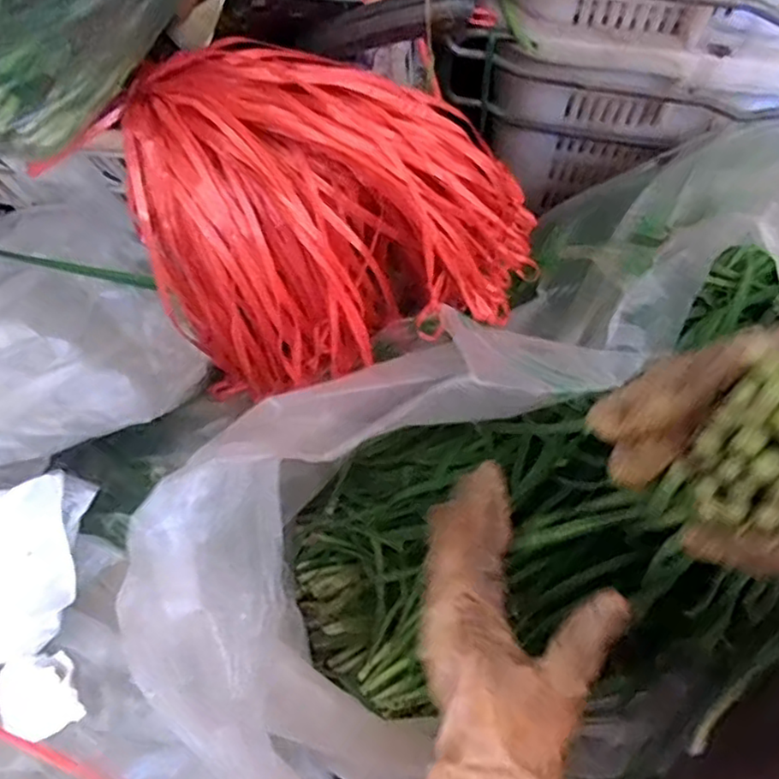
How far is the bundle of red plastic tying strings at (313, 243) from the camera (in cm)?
42.3
